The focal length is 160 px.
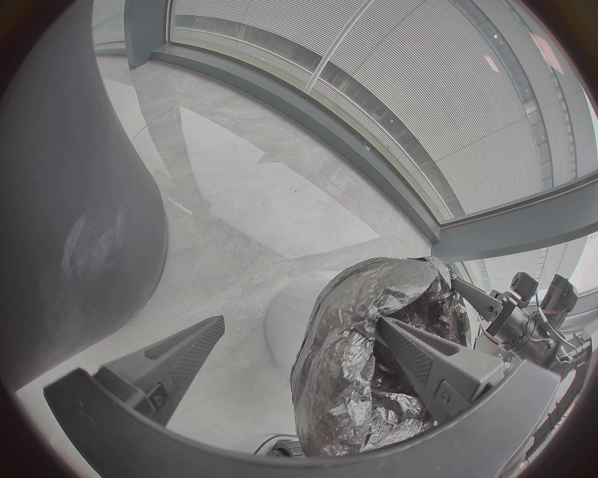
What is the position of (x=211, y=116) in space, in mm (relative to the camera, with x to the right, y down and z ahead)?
(-223, -313, 316)

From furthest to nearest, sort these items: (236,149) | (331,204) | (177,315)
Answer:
1. (331,204)
2. (236,149)
3. (177,315)

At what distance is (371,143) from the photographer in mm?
455

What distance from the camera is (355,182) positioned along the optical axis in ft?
1.519

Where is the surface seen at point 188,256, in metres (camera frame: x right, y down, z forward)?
(-0.199, 0.032, 0.257)

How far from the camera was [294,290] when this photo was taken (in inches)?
12.88

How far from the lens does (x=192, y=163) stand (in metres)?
0.284

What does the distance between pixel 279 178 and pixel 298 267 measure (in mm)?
207

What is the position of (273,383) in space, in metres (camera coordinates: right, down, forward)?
(-0.053, 0.306, 0.269)

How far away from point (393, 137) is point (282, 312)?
0.567m

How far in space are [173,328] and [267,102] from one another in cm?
59.8

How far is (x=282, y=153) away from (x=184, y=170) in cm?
23.3

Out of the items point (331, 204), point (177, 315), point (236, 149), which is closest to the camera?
point (177, 315)

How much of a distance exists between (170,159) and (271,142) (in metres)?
0.242

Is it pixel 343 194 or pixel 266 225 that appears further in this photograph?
pixel 343 194

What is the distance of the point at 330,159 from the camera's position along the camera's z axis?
44.0 centimetres

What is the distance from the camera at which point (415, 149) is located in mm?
392

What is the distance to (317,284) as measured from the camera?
0.351m

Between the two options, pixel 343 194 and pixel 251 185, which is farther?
pixel 343 194

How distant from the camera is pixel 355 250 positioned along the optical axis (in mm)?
414

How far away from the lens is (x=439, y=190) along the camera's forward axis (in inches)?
18.20

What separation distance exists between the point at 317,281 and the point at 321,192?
0.222 metres
